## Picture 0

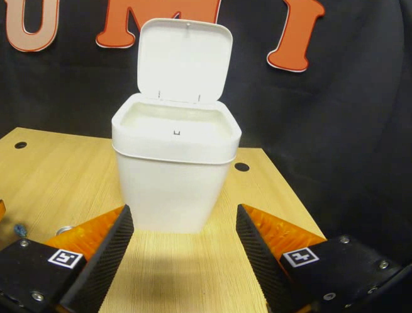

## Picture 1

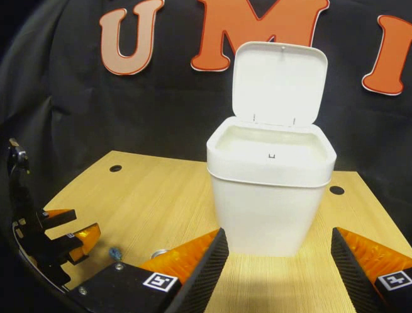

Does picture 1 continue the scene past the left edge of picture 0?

yes

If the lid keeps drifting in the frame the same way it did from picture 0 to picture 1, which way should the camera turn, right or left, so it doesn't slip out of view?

right

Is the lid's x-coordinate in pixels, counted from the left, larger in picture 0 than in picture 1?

no

